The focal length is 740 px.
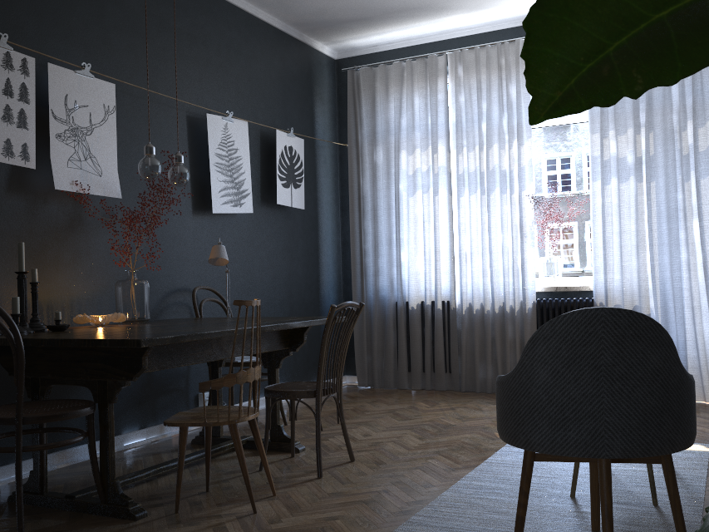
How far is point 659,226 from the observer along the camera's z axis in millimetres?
5273

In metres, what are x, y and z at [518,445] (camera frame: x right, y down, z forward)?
(0.53, 0.58, 2.36)

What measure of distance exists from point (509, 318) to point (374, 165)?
176 centimetres

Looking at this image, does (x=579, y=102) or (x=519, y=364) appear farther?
(x=519, y=364)

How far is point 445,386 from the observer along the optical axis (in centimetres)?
604

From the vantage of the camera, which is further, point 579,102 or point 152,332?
point 152,332

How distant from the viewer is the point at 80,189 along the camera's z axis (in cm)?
389

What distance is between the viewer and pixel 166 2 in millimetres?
4734

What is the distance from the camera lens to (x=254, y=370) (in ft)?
9.94

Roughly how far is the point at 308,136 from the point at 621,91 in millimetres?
5631

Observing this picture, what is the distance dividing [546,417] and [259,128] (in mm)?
3900

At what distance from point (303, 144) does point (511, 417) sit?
13.1 feet

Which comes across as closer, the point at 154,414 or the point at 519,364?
the point at 519,364

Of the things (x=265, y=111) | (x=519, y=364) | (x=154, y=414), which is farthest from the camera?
(x=265, y=111)

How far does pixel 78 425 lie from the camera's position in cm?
396

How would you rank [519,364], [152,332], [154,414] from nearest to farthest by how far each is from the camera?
[519,364] < [152,332] < [154,414]

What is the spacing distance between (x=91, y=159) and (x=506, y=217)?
10.4 ft

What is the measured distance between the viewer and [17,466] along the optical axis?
8.79 feet

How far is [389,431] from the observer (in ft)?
14.6

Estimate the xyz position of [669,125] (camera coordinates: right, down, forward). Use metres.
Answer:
(2.25, -1.00, 5.23)

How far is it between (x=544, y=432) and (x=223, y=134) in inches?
136

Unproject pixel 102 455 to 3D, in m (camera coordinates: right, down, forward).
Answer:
(-1.01, 0.76, 2.97)

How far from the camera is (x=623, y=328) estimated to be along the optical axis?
84.2 inches
